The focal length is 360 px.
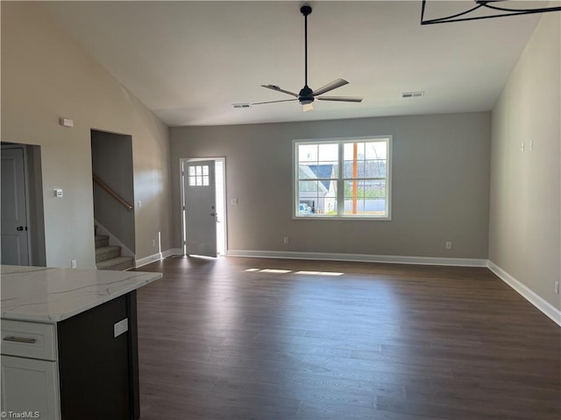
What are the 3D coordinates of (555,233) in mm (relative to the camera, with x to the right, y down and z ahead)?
(2876, 243, 3811)

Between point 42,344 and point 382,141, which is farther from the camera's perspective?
point 382,141

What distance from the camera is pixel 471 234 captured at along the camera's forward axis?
646 centimetres

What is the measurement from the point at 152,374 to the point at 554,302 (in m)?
4.03

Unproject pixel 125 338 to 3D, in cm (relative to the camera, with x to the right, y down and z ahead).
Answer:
(-88, 73, 207)

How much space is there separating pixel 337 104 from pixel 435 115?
1.76 metres

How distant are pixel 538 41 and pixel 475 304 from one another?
3.19m

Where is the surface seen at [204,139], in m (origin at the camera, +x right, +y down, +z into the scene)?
(-1.58, -1.47, 7.59)

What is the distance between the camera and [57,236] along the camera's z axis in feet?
16.2

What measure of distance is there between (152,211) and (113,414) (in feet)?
17.8

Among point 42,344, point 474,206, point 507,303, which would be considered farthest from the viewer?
point 474,206

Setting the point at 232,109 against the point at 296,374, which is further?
the point at 232,109

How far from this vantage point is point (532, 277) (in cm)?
443

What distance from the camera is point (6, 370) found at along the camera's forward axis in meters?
1.68

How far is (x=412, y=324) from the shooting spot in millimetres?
3744

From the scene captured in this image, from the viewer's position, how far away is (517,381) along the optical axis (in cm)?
264

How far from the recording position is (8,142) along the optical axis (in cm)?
423

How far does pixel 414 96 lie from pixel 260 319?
4374 mm

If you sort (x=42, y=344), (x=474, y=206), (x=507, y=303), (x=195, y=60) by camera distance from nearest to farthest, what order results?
1. (x=42, y=344)
2. (x=507, y=303)
3. (x=195, y=60)
4. (x=474, y=206)

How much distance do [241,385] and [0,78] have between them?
420 centimetres

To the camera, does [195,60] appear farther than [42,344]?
Yes

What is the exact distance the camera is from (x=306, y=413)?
2281 mm

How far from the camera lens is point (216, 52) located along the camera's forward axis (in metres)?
5.07
